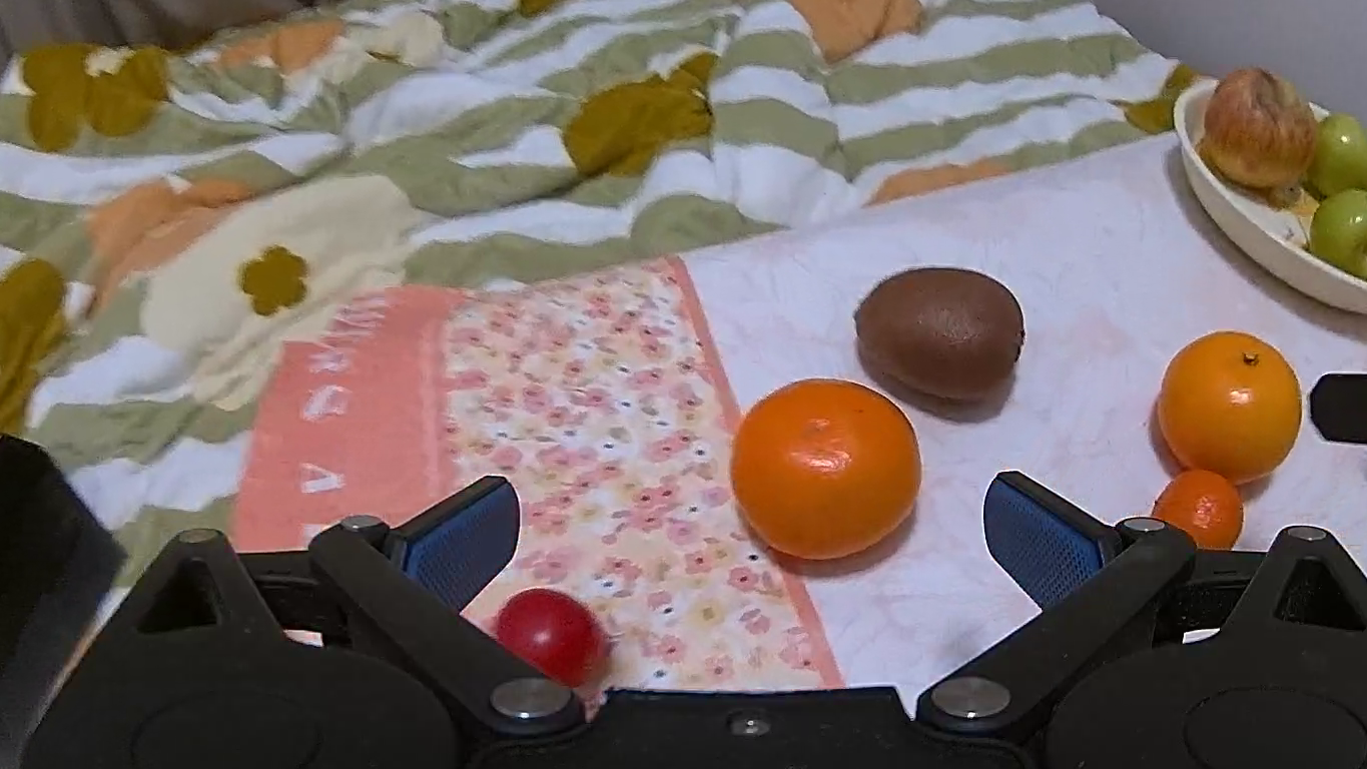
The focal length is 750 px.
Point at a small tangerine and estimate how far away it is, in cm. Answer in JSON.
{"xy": [1197, 508], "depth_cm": 20.3}
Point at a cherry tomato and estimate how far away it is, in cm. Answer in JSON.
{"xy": [551, 635], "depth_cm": 18.9}
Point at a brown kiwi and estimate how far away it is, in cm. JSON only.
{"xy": [941, 332], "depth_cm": 25.3}
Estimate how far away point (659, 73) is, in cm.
80.1
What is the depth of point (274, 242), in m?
0.570
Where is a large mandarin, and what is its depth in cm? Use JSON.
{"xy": [826, 468], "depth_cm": 21.1}
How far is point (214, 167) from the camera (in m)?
0.652
